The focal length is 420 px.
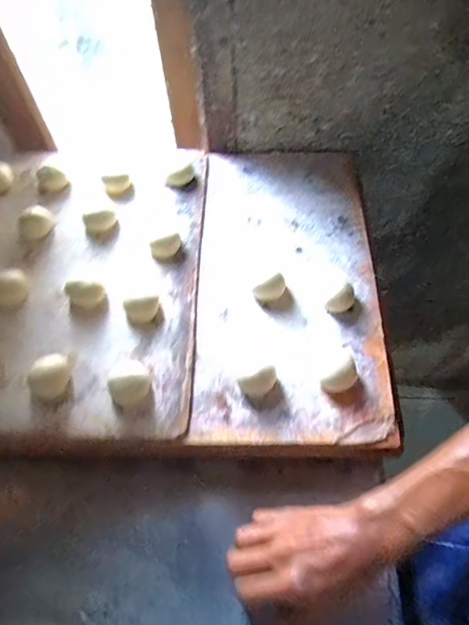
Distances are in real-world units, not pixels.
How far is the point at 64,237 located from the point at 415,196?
55.3 cm

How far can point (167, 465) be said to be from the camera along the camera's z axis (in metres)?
0.464

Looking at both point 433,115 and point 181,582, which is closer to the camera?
point 181,582

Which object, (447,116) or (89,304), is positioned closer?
(89,304)

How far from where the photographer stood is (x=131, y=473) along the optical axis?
46.1 cm

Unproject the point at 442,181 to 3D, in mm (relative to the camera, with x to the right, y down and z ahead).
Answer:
(328, -206, 668)

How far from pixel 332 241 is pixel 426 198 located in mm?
263

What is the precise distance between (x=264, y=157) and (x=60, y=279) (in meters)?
0.345

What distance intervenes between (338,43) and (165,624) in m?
0.670

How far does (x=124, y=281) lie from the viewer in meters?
0.524

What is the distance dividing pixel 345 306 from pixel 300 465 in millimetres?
183

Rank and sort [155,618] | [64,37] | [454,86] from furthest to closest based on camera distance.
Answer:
1. [64,37]
2. [454,86]
3. [155,618]

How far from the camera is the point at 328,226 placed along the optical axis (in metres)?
0.560

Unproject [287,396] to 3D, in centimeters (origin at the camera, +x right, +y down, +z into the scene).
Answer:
(5.6, 9.0, 45.2)

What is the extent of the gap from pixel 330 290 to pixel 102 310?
27.2 cm

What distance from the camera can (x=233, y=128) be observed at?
0.612m

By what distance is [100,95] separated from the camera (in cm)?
70.8

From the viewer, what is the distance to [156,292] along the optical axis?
1.684 feet

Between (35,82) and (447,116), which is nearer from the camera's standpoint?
(447,116)

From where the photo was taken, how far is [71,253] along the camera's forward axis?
55.3 centimetres

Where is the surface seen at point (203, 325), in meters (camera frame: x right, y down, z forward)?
(-0.036, 0.015, 0.500)

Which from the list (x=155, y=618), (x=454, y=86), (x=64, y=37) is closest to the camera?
(x=155, y=618)

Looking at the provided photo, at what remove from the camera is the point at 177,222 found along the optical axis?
0.575m
